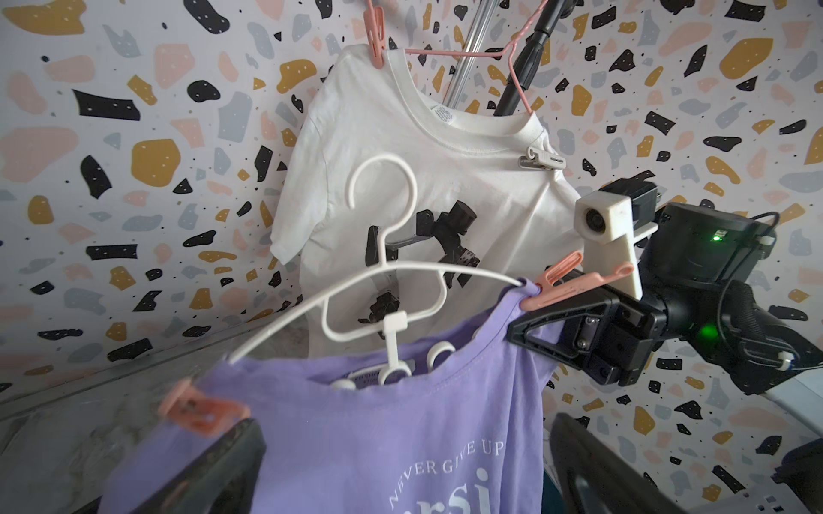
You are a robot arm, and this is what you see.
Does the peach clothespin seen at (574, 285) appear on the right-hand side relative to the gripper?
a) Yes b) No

a) Yes

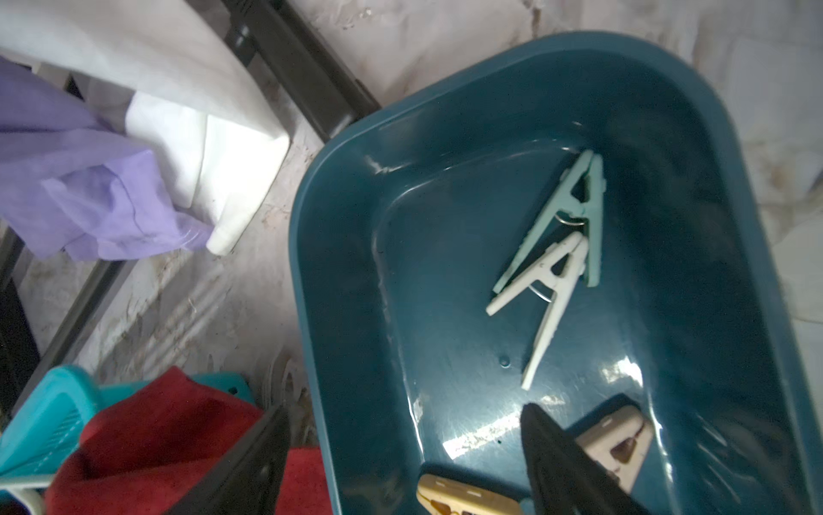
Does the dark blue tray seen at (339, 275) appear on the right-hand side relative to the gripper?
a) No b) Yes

a) No

